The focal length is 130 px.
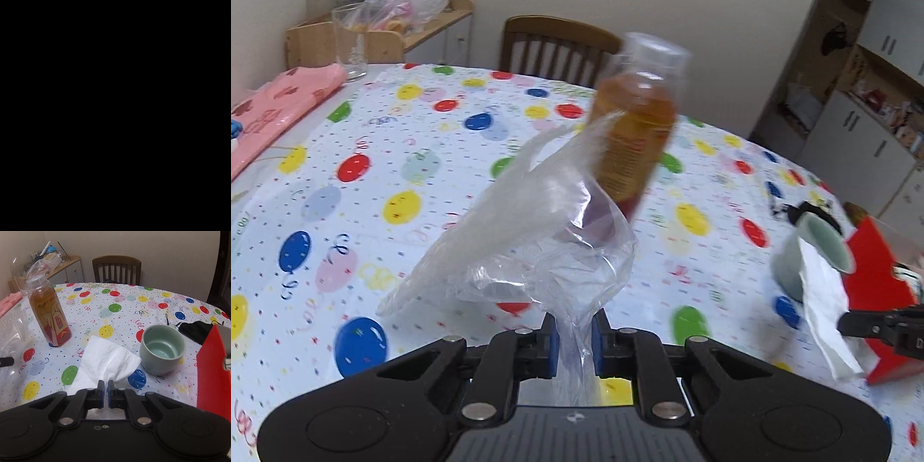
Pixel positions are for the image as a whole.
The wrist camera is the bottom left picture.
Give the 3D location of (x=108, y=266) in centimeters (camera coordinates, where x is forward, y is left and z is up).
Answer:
(103.2, 5.0, 71.4)

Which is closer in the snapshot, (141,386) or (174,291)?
(141,386)

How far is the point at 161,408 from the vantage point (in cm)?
7.2

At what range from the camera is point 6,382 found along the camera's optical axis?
0.801 feet

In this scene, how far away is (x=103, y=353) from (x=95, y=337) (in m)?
0.030

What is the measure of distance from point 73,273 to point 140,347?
1.024 meters

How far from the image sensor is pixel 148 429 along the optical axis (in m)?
0.054

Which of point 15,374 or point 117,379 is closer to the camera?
point 117,379

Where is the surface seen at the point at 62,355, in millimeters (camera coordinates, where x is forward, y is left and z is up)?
(297, 124, -22)

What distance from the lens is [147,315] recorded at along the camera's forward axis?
39.0 centimetres

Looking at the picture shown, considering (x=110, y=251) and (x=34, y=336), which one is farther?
(x=110, y=251)

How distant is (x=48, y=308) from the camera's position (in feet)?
0.788

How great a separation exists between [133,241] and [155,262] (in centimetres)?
25.7

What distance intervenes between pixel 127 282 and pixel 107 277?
7.90 inches

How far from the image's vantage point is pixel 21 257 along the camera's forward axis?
0.621 metres

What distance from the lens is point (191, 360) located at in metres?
0.277

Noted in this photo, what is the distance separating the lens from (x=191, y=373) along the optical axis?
25.5 centimetres
